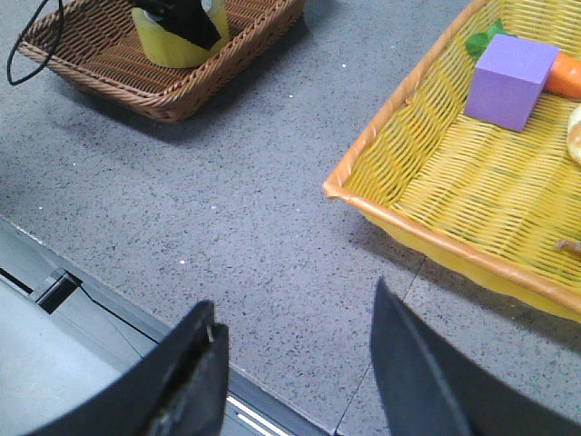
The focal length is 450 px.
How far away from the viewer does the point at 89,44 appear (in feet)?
1.856

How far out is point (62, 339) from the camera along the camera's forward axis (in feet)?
3.932

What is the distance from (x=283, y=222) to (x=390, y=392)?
0.312 meters

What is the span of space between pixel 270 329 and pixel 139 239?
149 mm

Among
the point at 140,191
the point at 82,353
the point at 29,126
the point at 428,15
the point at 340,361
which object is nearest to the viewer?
the point at 340,361

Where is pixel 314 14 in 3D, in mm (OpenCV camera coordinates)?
(37, -267, 624)

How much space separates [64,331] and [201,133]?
0.974 meters

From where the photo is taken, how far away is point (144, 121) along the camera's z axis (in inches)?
19.86

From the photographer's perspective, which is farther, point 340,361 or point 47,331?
point 47,331

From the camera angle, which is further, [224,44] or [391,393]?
[224,44]

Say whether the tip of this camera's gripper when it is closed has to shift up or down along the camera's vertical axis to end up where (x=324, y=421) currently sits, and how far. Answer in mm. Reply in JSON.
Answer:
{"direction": "down", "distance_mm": 110}

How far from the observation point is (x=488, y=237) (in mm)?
368

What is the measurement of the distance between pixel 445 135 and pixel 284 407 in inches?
11.66

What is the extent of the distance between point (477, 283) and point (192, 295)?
227 mm

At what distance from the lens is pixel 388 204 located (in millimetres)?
384

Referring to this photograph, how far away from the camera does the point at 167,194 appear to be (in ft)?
1.424

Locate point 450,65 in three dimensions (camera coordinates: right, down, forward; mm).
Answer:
(166, -144, 457)

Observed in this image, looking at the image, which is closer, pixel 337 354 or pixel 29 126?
pixel 337 354

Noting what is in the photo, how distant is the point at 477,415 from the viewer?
2.50 inches

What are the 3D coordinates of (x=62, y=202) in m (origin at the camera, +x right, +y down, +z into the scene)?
(-0.218, -0.005, 0.436)

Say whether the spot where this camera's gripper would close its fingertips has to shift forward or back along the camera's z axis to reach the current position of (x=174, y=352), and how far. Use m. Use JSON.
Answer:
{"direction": "back", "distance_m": 0.031}

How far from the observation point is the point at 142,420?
65mm

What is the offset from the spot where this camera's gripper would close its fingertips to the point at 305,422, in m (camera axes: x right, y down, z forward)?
(0.009, 0.114, 0.188)

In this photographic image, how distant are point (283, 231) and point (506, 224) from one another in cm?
18.7

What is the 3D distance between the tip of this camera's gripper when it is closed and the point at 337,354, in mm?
226

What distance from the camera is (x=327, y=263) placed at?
37.5 centimetres

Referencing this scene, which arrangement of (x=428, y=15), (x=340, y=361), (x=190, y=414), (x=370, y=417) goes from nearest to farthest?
(x=190, y=414)
(x=370, y=417)
(x=340, y=361)
(x=428, y=15)
